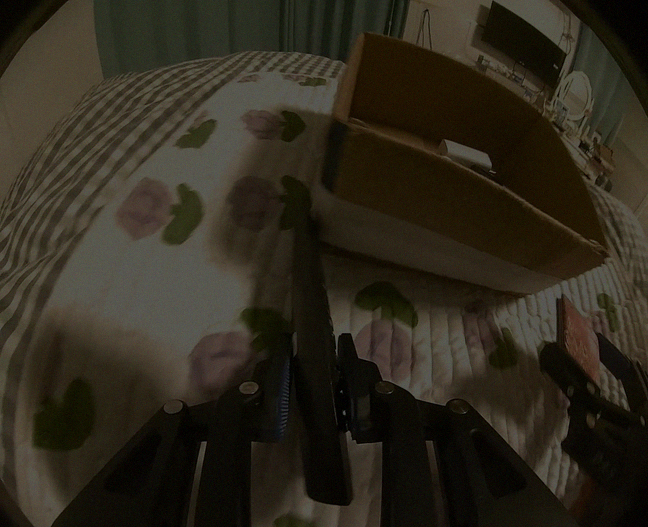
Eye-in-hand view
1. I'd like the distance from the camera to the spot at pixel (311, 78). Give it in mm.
269 mm
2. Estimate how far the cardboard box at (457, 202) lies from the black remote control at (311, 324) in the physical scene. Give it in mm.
86 mm
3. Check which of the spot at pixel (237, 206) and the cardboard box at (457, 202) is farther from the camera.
the spot at pixel (237, 206)
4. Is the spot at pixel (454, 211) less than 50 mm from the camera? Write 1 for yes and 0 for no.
0
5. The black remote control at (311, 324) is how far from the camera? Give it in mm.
107 mm
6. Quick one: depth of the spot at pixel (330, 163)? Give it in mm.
100 mm
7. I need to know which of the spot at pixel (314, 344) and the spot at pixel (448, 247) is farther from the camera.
the spot at pixel (448, 247)
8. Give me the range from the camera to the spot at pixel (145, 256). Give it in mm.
117 mm
